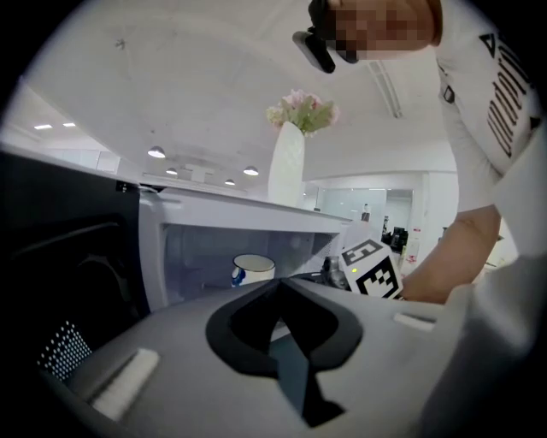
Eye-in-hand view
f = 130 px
1. Determine whether the point at (292, 179) is positioned at a distance of less than 0.2 m from the camera. (yes/no)
No
2. Determine whether the point at (320, 142) is positioned at a distance of less than 2 m from the camera. (yes/no)
No
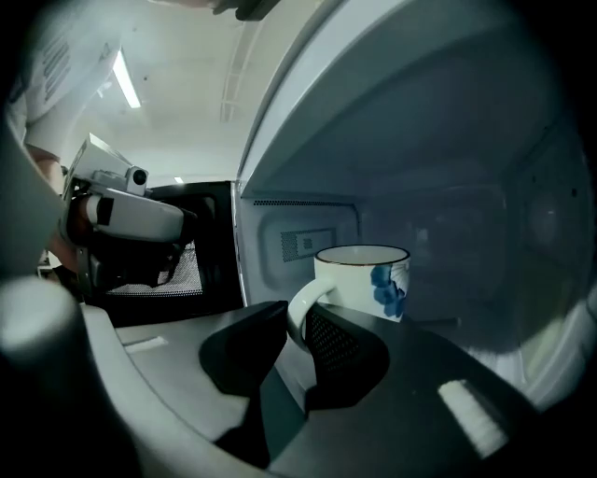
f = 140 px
3. Determine whether the point at (214, 139) is positioned at a distance of less than 6 m from the camera. (yes/no)
Yes
4. Determine whether the point at (229, 114) is positioned at a distance of less than 5 m from the camera. (yes/no)
Yes
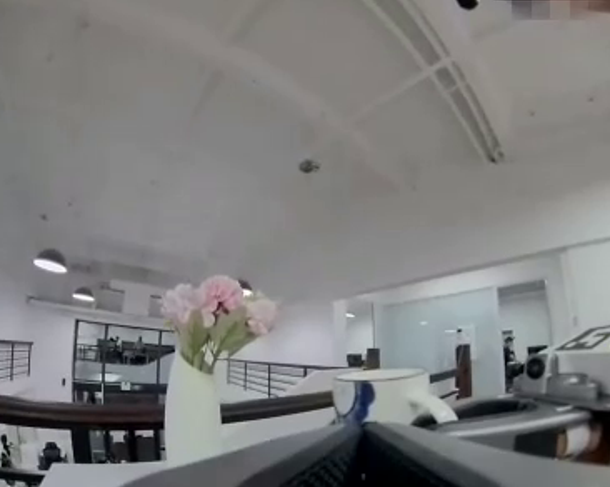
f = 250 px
5. Determine whether the point at (397, 132) is positioned at a distance of less than 1.3 m from the camera. (yes/no)
No
6. Determine whether the cup at (385, 396) is positioned at a distance of less than 0.33 m from the camera. (yes/no)
Yes
